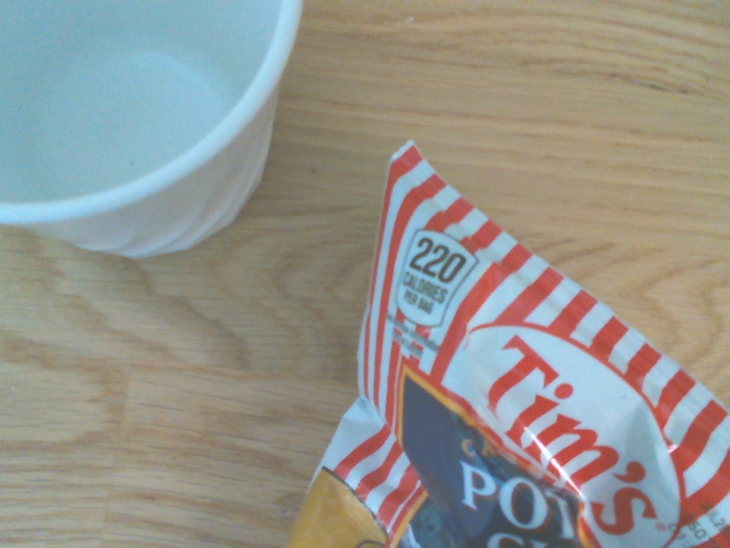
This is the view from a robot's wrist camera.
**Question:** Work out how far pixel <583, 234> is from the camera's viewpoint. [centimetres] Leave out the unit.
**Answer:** 18.8

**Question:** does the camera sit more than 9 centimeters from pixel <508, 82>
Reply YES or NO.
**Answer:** YES

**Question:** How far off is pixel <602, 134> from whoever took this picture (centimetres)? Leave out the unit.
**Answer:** 19.5

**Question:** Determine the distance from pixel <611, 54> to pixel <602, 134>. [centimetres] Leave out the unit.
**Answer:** 2.4

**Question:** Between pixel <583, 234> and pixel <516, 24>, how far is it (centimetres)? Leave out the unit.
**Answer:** 6.3

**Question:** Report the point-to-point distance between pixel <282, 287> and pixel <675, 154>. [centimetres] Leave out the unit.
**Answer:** 11.6

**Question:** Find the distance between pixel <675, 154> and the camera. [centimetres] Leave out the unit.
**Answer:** 19.7

